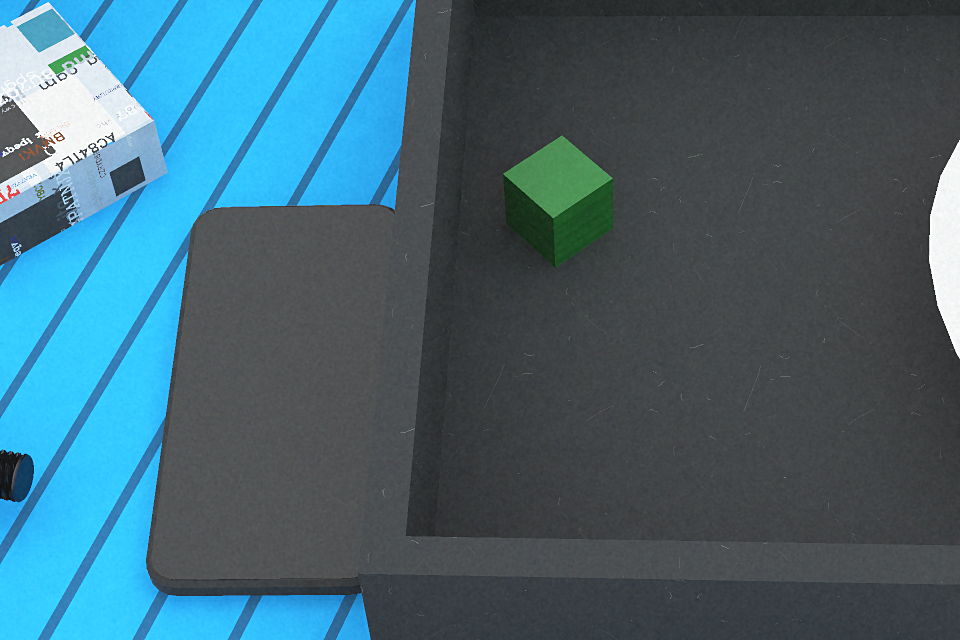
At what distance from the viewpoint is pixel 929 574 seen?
0.568 m

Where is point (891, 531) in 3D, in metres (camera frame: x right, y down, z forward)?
(0.128, 0.066, 0.660)

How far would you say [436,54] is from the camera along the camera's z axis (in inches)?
27.40

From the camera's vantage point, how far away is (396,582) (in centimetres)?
58.0

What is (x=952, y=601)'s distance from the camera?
57.2 cm

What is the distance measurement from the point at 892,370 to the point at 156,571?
0.247 meters

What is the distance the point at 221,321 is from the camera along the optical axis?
718 millimetres

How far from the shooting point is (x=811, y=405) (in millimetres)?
690

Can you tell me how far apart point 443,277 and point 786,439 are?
123 millimetres

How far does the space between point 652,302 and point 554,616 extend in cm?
16.1

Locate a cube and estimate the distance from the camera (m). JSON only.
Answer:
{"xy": [558, 201], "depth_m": 0.714}

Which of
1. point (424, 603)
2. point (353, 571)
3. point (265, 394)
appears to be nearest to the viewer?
point (424, 603)

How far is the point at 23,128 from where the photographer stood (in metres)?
0.748

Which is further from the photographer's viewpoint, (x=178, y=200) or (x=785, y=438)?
(x=178, y=200)

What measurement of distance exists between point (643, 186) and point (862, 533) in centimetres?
15.8

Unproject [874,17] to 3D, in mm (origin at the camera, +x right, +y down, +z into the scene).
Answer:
(148, -114, 796)

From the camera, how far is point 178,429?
0.692 metres

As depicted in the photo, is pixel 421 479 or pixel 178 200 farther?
pixel 178 200
